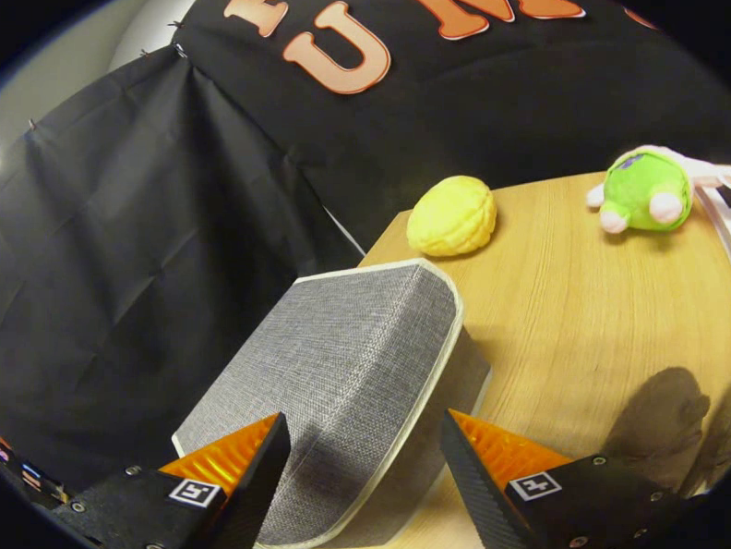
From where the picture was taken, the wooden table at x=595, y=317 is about 264 mm away.
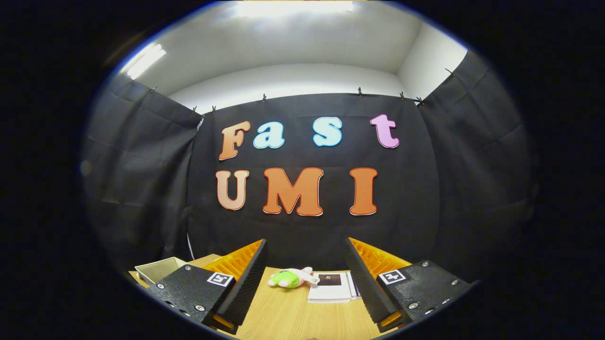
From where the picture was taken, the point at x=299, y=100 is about 1163 mm away.
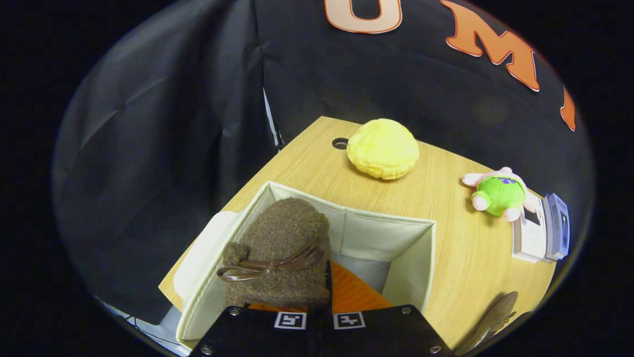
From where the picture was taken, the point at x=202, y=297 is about 114 mm away.
